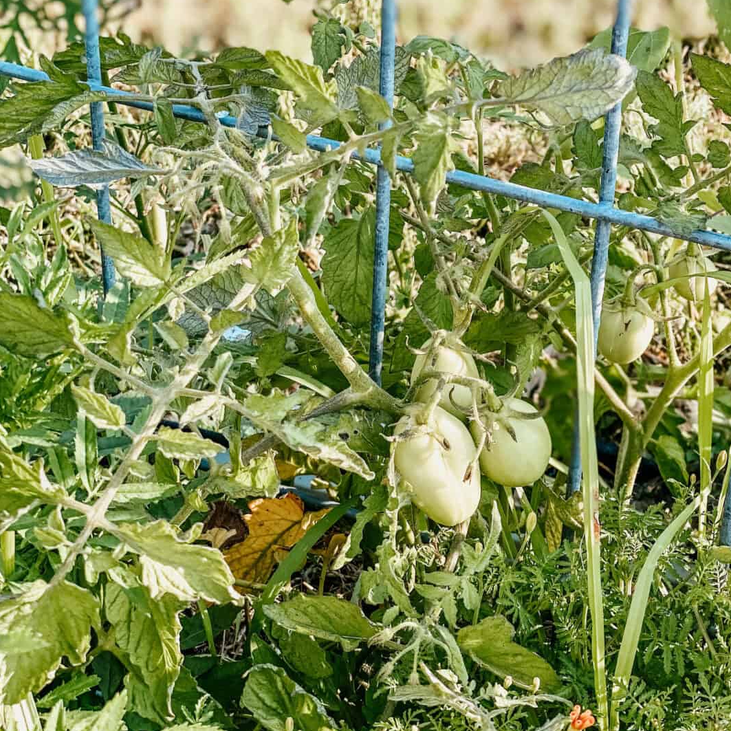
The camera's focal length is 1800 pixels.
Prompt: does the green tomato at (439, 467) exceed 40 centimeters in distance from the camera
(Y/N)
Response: Y.

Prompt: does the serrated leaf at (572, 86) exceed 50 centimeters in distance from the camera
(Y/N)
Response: Y.

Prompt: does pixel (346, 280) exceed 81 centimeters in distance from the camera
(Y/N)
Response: Y.

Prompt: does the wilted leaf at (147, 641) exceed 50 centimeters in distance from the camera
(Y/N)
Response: Y.

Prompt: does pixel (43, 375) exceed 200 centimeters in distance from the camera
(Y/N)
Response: N.

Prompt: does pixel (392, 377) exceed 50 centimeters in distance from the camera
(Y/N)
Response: Y.

